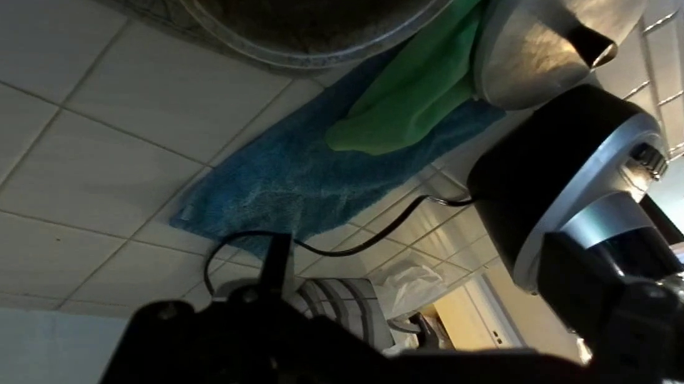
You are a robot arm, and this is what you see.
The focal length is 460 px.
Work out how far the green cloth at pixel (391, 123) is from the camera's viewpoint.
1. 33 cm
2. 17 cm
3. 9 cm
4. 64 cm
1. 33 cm
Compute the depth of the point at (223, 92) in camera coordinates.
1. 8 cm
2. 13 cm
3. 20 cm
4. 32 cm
4. 32 cm
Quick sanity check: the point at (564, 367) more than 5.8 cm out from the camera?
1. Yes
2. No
1. Yes
